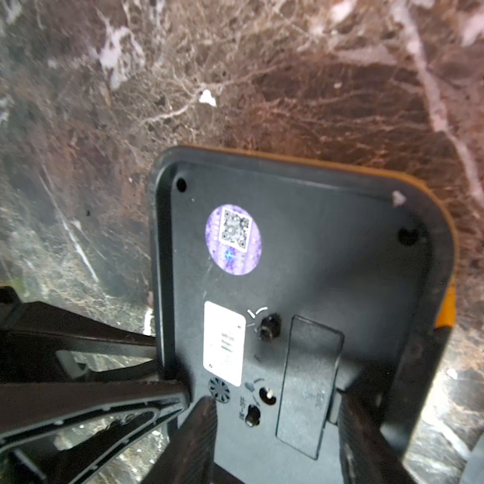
Operator: the battery cover at column 306, row 382 how wide
Robot: 1.9 cm
Operator: Depth reading at the battery cover at column 306, row 382?
(A) 9.8 cm
(B) 3.3 cm
(C) 1.9 cm
(D) 5.7 cm
Robot: A
